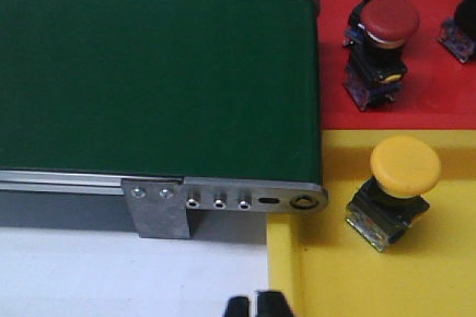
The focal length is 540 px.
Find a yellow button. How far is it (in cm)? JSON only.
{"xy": [404, 164], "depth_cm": 29.3}
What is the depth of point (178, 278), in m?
0.340
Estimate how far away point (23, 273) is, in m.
0.337
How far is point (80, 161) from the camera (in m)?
0.297
